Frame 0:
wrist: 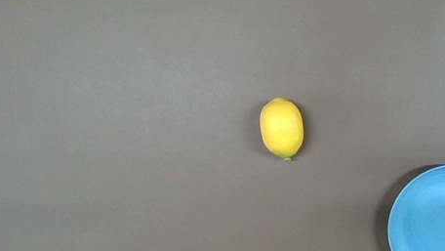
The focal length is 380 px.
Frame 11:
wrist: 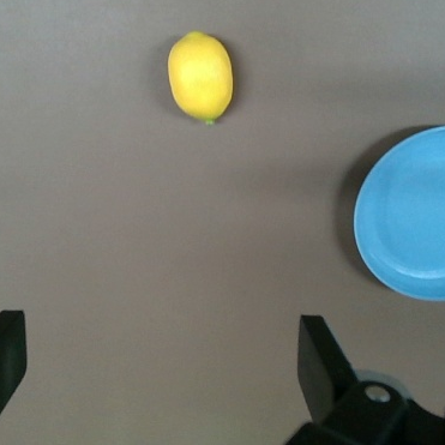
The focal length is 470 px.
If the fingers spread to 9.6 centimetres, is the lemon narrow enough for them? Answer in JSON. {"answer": true}
